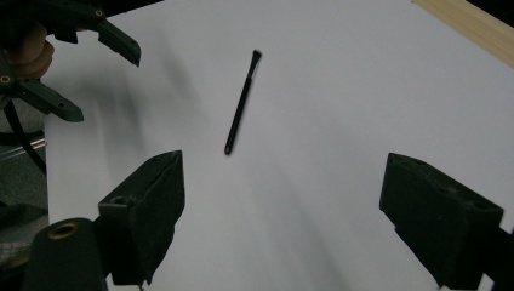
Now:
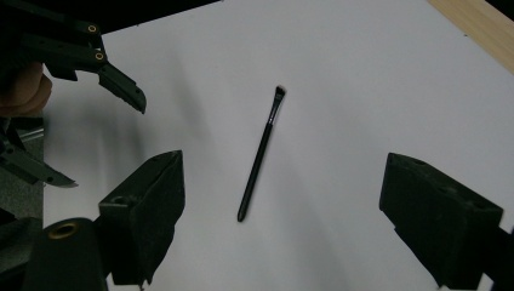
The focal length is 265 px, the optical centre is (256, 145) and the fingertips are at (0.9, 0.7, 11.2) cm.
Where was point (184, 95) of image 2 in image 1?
[172, 65]
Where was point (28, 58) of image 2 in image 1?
[38, 13]
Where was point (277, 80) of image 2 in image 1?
[253, 47]
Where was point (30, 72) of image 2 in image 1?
[37, 33]
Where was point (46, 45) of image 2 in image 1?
[53, 2]
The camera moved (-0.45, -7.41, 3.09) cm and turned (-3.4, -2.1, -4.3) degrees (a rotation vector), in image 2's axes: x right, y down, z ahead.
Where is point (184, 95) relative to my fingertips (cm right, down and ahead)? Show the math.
Same point in image 1: (172, 65)
Lens distortion: small
Corrected for the turn = (172, 65) rotated by (3.4, 2.1, 4.3) degrees = (188, 43)
Shift in y = 43 − 95 = -52 px
Pixels from centre = 43 − 145 = -102 px
Depth = (focal length × move down − pixels from centre × move ahead) / shift = (265 × (-7.41) − (-102) × 3.09) / (-52) = (-1963.65 − (-315.18)) / (-52) = -1648.47 / (-52) = 31.7 cm
Right of the camera = (x − centre x) × depth / focal length = (184 − 256) × 31.7 / 265 = -8.6 cm
Down from the camera = (y − centre y) × depth / focal length = (95 − 145) × 31.7 / 265 = -6.0 cm
Offset = (right, down, depth) − fingertips = (-8.6, -6.0, 31.7) − (0.9, 0.7, 11.2) = (-9.5, -6.7, 20.5) cm
Between the fingers? no
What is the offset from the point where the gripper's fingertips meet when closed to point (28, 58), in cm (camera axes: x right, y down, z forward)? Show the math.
Same point in image 1: (38, 13)
Lens distortion: small
Corrected for the turn = (38, 13) rotated by (3.4, 2.1, 4.3) degrees = (58, -19)
Shift in y = -19 − 58 = -77 px
Pixels from centre = -19 − 145 = -164 px
Depth = (focal length × move down − pixels from centre × move ahead) / shift = (265 × (-7.41) − (-164) × 3.09) / (-77) = (-1963.65 − (-506.76)) / (-77) = -1456.89 / (-77) = 18.9 cm
Right of the camera ≈ -16.5 cm
Down from the camera ≈ -6.2 cm
Offset = (right, down, depth) − fingertips = (-16.5, -6.2, 18.9) − (0.9, 0.7, 11.2) = (-17.4, -6.9, 7.7) cm
Between the fingers? no
